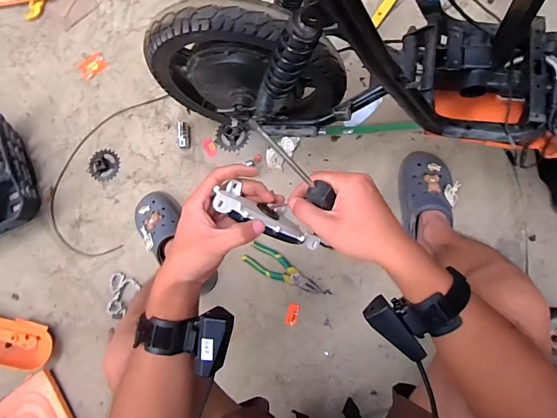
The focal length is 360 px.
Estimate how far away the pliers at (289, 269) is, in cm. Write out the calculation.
Edge pixels: (253, 241), (324, 293)
Real size across the line of sight: about 20.5 cm
Apparent size = sqrt((324 - 253)^2 + (293 - 241)^2) = 88 px
Distance from the camera = focal length * real size / apparent size = 360 * 20.5 / 88 = 83.9 cm
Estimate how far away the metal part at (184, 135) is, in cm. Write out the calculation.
Edge pixels: (183, 121), (184, 149)
Real size across the line of sight: about 7.3 cm
Apparent size = sqrt((184 - 183)^2 + (149 - 121)^2) = 28 px
Distance from the camera = focal length * real size / apparent size = 360 * 7.3 / 28 = 93.9 cm
